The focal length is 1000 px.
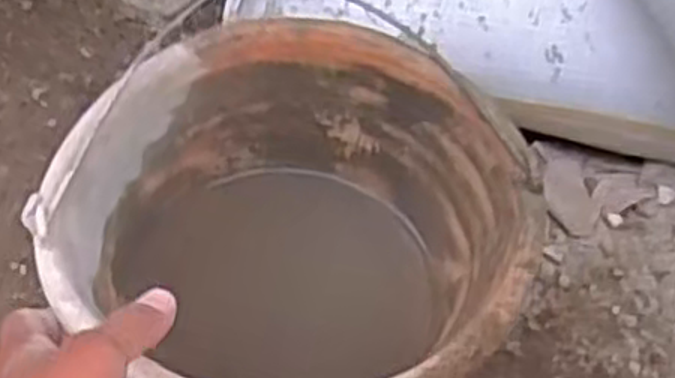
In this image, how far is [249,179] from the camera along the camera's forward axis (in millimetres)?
635

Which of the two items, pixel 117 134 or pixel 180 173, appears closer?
pixel 117 134

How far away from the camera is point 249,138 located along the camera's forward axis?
60.5 cm

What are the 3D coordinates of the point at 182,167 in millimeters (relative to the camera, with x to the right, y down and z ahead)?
(-94, -13, 599)

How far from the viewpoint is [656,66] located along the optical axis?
64.0 centimetres

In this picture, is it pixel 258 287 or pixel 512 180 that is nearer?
pixel 512 180

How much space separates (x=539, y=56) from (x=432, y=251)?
0.465 ft

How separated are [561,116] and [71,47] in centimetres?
35.0

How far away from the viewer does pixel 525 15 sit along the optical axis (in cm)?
63.3

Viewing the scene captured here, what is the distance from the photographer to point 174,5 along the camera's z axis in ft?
2.446

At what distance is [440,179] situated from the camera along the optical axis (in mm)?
586

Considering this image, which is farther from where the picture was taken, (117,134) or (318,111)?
(318,111)

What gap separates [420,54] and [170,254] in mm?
197

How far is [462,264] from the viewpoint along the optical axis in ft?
1.897

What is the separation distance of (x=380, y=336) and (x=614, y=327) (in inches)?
5.89

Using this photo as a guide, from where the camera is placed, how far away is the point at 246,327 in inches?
25.26

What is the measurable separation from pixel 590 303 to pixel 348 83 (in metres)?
0.224

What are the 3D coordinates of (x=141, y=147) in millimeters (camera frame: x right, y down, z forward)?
(-110, -23, 559)

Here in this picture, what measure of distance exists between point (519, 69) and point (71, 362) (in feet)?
1.207

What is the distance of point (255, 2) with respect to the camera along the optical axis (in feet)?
2.248

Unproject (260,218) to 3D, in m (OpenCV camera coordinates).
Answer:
(-0.050, 0.019, 0.641)
